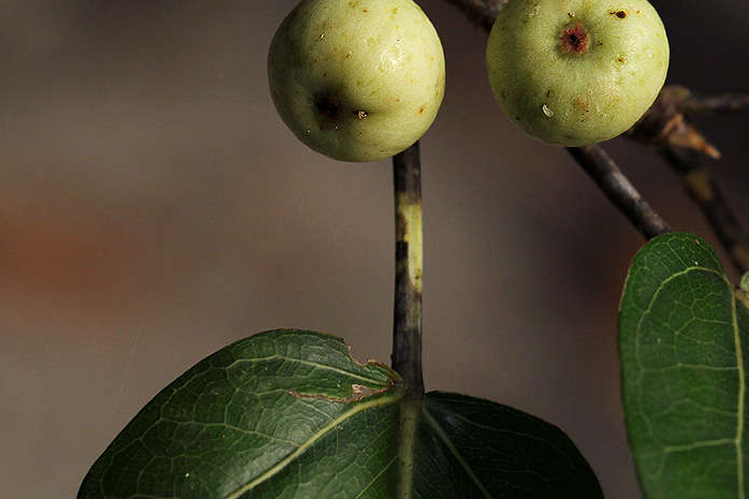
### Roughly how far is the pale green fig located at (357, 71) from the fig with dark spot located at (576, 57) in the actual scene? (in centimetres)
1.7 centimetres

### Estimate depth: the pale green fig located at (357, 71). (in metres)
0.099 metres

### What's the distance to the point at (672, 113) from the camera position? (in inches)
5.1 inches

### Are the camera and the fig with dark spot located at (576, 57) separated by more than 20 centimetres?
no

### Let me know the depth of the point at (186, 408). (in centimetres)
10.8 centimetres

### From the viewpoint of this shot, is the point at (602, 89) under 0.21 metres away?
yes

